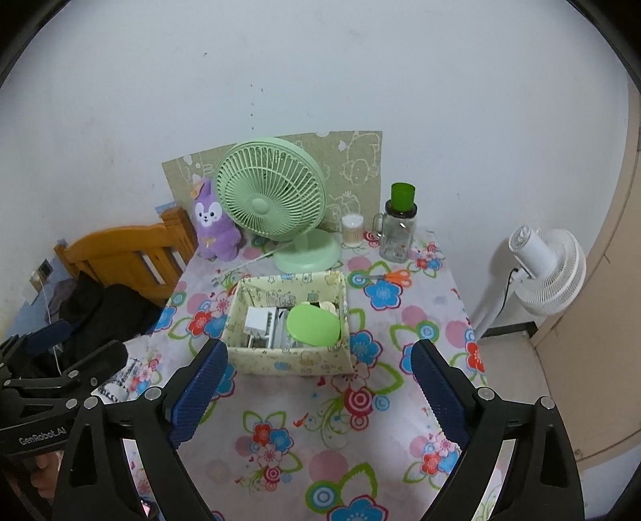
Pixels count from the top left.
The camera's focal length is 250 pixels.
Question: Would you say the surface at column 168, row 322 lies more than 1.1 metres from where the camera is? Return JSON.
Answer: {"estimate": false}

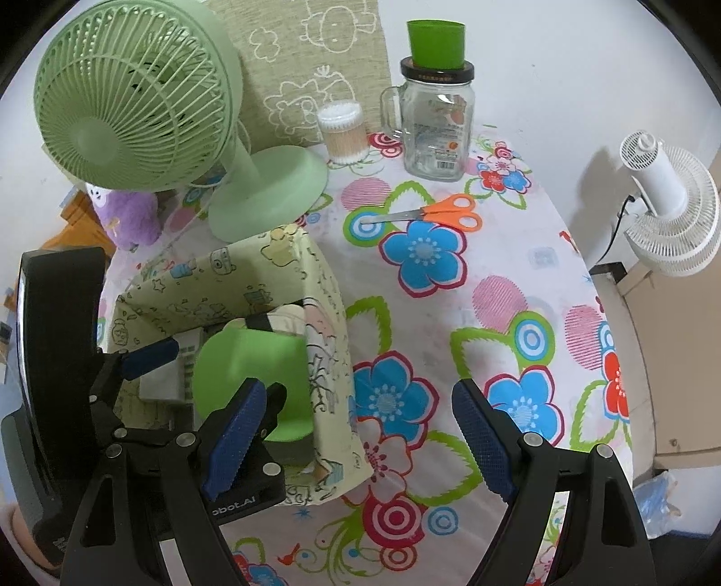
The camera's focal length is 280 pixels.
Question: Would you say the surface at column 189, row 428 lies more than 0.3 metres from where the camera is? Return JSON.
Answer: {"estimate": false}

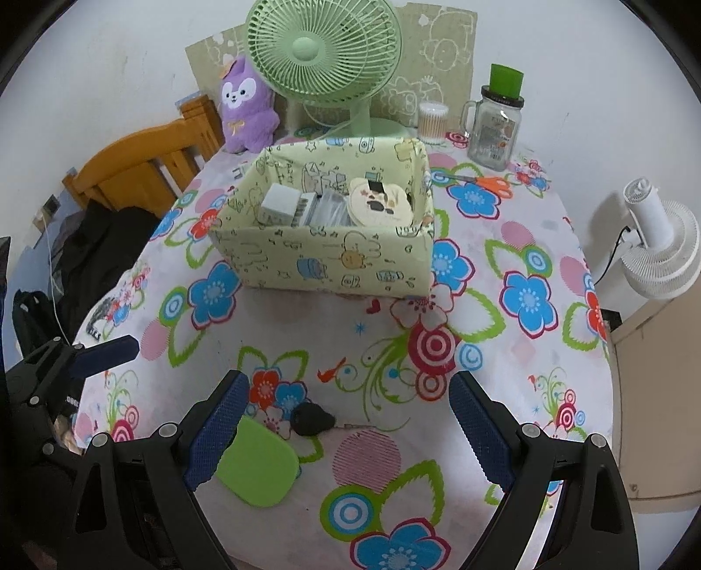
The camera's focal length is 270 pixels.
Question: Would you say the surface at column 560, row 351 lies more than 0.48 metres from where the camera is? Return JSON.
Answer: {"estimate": false}

